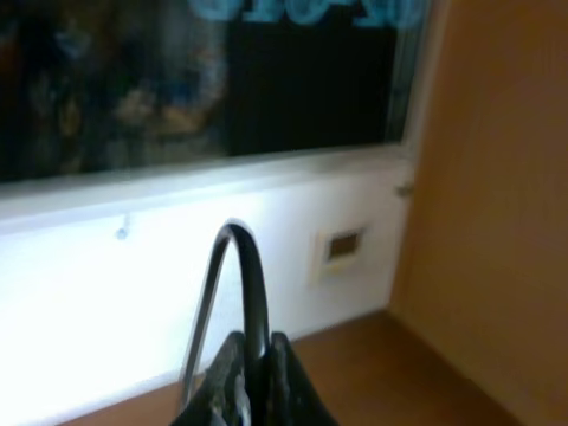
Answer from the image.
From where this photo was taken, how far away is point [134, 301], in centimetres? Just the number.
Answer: 60.3
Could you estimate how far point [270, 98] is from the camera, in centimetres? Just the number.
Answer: 64.3
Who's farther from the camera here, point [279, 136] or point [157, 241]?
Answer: point [279, 136]
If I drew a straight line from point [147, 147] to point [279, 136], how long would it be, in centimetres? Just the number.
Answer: 23.1
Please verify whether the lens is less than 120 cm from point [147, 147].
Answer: yes
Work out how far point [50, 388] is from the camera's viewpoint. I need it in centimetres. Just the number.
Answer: 58.8
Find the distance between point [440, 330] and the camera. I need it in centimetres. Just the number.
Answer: 82.6
